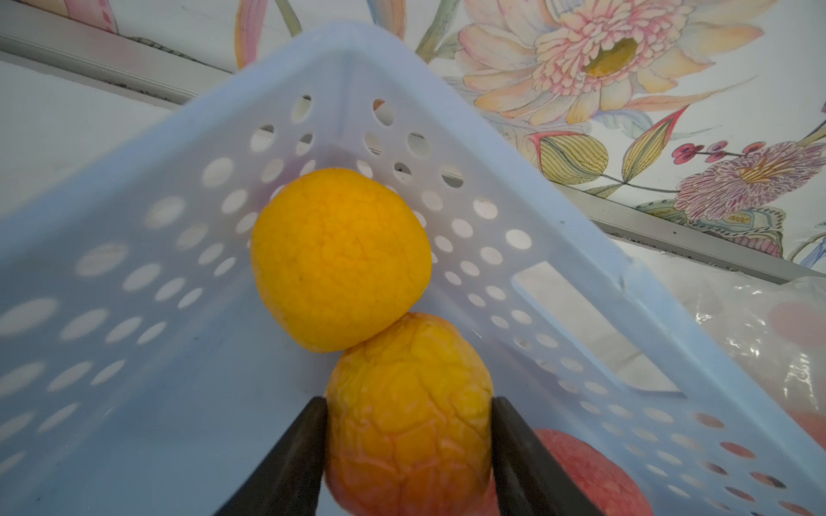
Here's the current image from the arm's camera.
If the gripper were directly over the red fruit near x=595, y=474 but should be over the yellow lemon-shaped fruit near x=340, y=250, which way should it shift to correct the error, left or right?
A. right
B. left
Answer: B.
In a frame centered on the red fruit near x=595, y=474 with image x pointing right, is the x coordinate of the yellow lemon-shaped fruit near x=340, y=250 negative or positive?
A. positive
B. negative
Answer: B.
